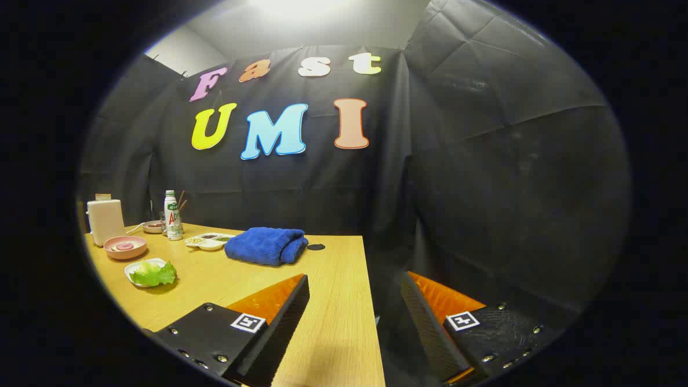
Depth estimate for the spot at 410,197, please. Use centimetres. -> Estimated at 67.5 cm.
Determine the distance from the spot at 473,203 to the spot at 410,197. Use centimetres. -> It's about 26.1 cm.
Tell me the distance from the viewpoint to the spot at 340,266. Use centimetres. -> Roughly 36.0 cm.
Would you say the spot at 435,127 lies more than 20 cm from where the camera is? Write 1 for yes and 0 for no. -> 1
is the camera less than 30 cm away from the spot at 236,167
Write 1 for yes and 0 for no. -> 0
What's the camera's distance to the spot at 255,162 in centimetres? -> 69.4 cm or so.
